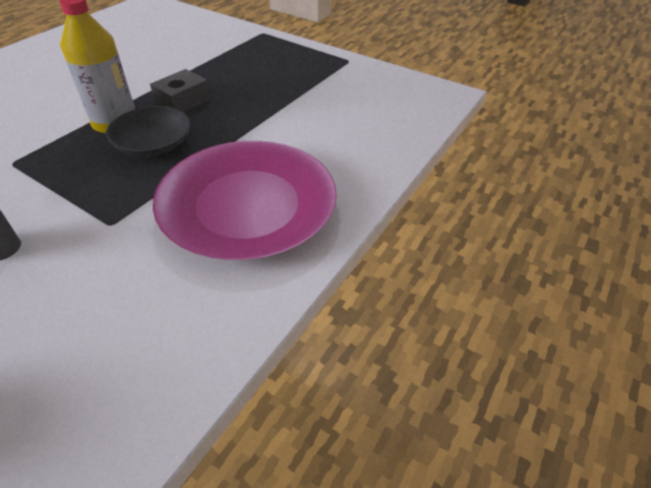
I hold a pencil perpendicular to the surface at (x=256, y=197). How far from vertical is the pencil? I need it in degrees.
0
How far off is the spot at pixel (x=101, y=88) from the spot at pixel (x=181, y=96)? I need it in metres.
0.11
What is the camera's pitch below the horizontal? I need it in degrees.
46
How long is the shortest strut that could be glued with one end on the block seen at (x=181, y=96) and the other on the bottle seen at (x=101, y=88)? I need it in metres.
0.04
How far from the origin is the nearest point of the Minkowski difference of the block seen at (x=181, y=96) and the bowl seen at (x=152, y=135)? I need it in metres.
0.02
